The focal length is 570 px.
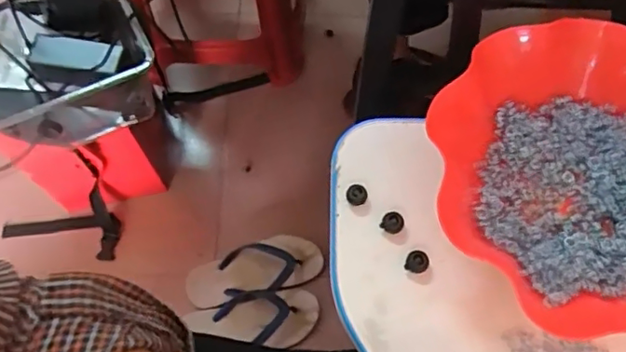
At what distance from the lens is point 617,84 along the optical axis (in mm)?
431

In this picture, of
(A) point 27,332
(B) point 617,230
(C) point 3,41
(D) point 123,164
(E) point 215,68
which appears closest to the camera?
(A) point 27,332

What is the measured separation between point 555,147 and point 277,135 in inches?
31.59

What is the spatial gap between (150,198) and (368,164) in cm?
78.4

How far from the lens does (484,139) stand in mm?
430

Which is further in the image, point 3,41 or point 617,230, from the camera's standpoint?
point 3,41

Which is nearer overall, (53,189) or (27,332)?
(27,332)

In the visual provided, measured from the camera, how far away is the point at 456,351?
388 mm

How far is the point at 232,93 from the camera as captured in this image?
1.222 m

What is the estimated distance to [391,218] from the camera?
414 mm

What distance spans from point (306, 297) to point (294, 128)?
0.352 meters

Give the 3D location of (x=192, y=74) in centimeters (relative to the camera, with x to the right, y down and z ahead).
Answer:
(-24.7, -20.9, 116.9)

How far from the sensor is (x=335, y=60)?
4.022 feet

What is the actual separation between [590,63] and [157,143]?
953 millimetres

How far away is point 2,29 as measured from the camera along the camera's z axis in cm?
82.8

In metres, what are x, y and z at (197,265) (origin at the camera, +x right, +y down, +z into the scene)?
(-0.208, 0.161, 1.063)

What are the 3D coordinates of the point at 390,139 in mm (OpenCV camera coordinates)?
(61, -29, 447)

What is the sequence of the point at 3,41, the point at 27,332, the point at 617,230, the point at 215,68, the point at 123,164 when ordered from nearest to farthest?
1. the point at 27,332
2. the point at 617,230
3. the point at 3,41
4. the point at 123,164
5. the point at 215,68

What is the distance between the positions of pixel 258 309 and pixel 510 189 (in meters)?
0.678

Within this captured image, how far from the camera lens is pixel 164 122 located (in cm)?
119.5

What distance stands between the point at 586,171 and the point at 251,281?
709 mm

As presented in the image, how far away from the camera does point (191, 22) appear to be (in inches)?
48.30

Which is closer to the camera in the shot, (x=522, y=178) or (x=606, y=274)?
(x=606, y=274)
